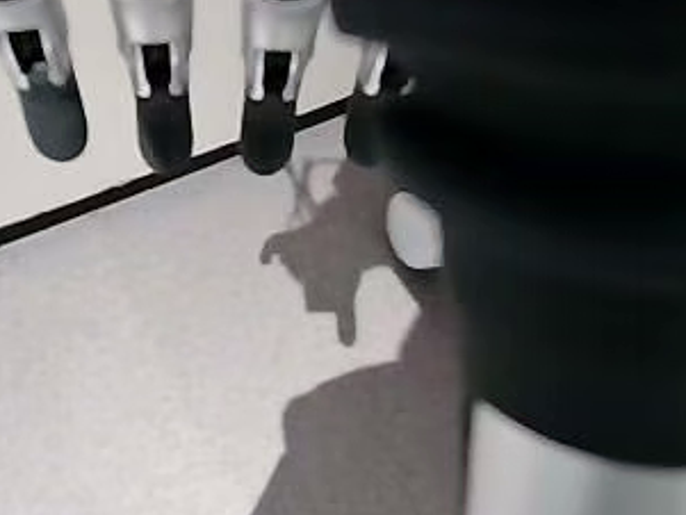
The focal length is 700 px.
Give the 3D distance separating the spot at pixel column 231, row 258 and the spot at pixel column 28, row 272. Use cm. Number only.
20.9
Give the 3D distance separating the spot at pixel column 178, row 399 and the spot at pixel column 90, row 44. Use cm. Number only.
31.0
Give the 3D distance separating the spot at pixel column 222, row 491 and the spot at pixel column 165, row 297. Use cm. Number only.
21.0
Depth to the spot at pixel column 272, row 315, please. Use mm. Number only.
719
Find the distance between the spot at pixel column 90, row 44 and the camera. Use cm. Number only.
57.6
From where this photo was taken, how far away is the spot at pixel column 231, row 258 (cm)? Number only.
74.4
